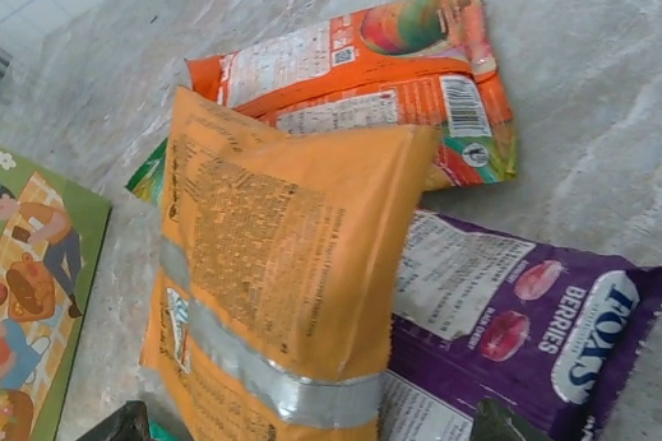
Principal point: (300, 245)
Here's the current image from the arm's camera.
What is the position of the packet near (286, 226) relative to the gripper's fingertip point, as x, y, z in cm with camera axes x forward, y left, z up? [4.4, 0.6, 4.0]
